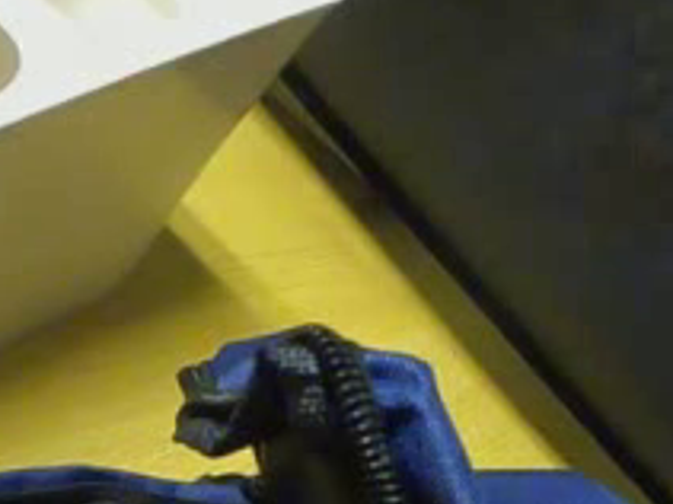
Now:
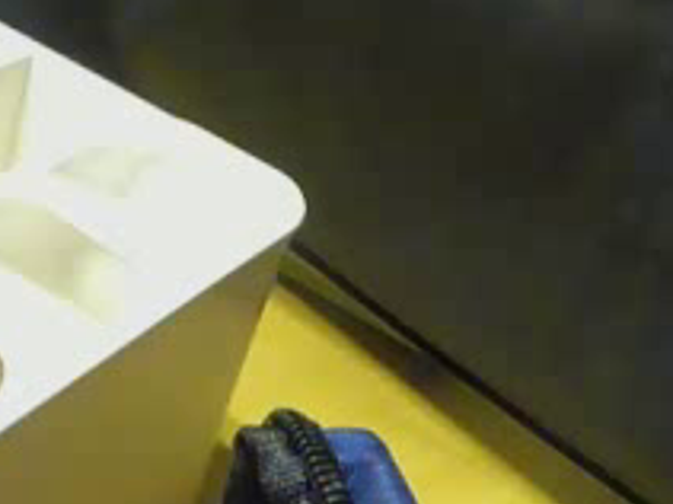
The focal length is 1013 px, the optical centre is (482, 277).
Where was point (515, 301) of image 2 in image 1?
[487, 148]
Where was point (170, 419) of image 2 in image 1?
[133, 177]
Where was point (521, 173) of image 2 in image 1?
[541, 22]
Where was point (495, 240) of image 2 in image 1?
[489, 83]
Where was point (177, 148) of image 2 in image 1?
out of view
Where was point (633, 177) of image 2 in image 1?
[657, 50]
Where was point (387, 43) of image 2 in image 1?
out of view
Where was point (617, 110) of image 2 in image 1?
out of view
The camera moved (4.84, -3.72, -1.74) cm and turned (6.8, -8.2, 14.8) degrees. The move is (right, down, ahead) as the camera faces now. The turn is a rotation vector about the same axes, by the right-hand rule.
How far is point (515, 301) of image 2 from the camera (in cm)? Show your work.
In image 1: (487, 148)
Lens distortion: too large to triangulate
Depth ≈ 54.9 cm
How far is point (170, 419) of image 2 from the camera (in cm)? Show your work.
In image 1: (133, 177)
Lens distortion: too large to triangulate
Depth ≈ 38.7 cm
